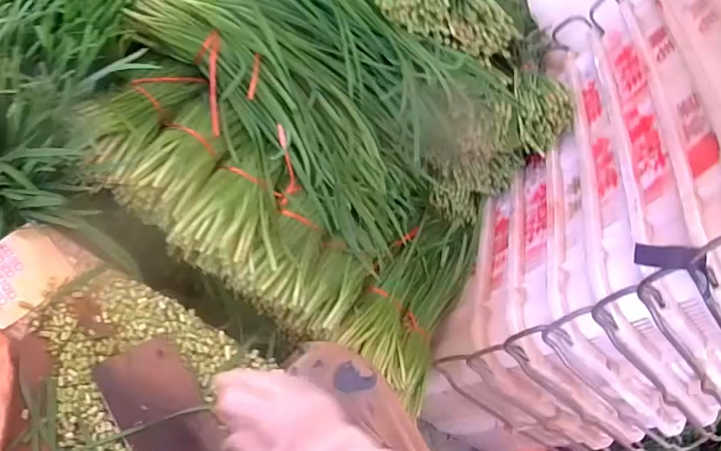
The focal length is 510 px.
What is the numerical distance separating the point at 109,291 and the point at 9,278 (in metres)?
0.129

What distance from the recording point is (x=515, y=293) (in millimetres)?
751

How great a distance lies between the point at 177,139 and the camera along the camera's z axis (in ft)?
2.078

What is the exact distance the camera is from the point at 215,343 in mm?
590

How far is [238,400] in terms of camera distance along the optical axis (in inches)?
15.26

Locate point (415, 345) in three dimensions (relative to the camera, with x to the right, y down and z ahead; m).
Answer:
(0.097, 0.196, 0.830)

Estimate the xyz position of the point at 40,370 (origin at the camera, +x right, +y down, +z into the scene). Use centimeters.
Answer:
(-35.5, 15.9, 46.7)

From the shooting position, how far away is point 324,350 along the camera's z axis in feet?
1.797

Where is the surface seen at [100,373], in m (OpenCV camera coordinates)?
(-0.292, 0.166, 0.500)

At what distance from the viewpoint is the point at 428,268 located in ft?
2.918

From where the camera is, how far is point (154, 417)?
19.98 inches

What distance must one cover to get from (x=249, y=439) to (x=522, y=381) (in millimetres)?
552

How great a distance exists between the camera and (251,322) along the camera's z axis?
736 mm

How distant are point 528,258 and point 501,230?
13.6 centimetres

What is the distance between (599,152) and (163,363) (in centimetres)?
71.7

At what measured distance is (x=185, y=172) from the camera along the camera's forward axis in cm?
63.5
